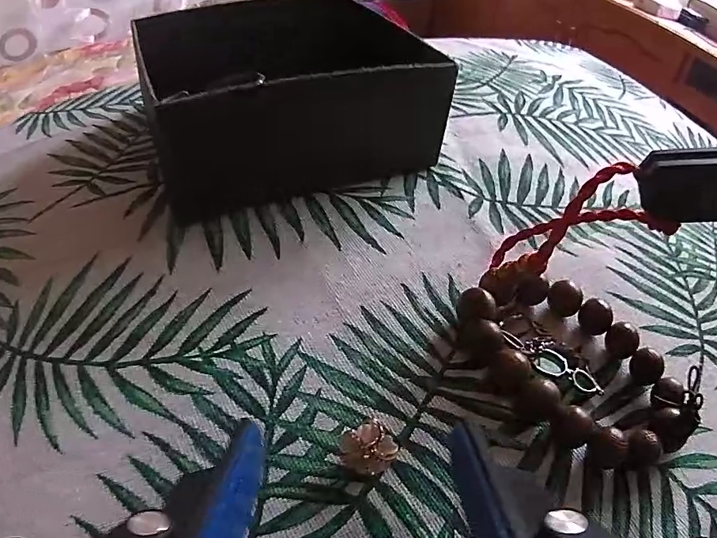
| the small flower-shaped clip/the black box farther from lens | The black box |
| the leaf-print cloth distance to camera | 14 cm |
